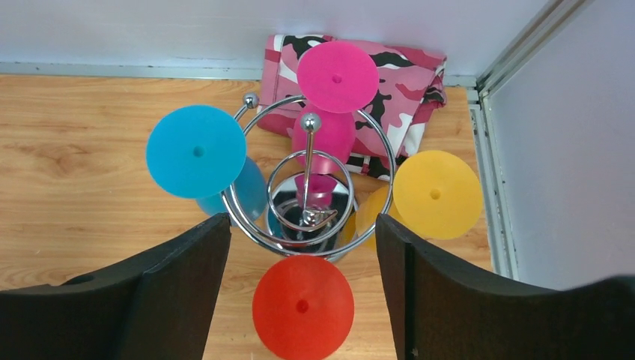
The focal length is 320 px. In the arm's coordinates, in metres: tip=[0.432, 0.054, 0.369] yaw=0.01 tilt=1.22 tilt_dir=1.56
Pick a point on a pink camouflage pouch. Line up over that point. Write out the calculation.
Pink camouflage pouch: at (411, 94)
Spot straight below the gripper: (300, 250)
Gap right in the picture ≈ 0.159 m
Gap up in the picture ≈ 0.242 m
Picture right, in the arm's axes = (cos(yaw), sin(yaw)) = (cos(0.01), sin(0.01)) = (1.000, 0.010)
Picture up, in the arm's axes = (-sin(yaw), cos(yaw)) = (-0.010, 1.000)
Move = gap right · picture right + gap up · picture up = 0.159 · (1.000, 0.010) + 0.242 · (-0.010, 1.000) = (0.157, 0.244) m
Goal = tip + move = (0.432, 0.054) + (0.157, 0.244) = (0.589, 0.298) m
Length of the move = √(0.157² + 0.244²) = 0.290 m
Lined up to begin with (within 0.02 m)? 0.290 ≥ 0.02, so no
